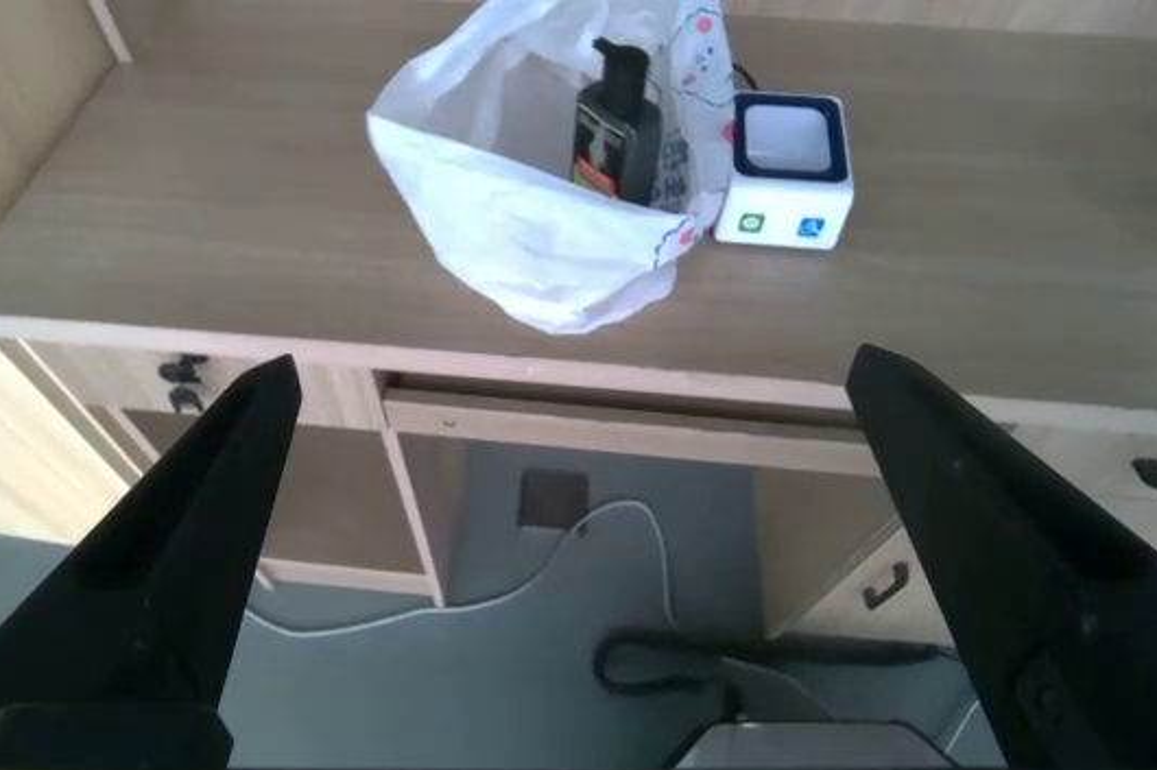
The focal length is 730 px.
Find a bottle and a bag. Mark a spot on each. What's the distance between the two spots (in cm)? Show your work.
Bottle: at (618, 131), depth ≈ 50.7 cm
Bag: at (564, 251), depth ≈ 47.7 cm
Offset in the image plane ≈ 9.9 cm
Depth offset = 50.7 − 47.7 = 3.0 cm
Total distance = √(offset in the image plane² + depth offset²) = √(9.9² + 3.0²) = 10.3 cm
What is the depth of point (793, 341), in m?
0.52
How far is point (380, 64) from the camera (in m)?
0.71
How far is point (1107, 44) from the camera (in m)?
0.75
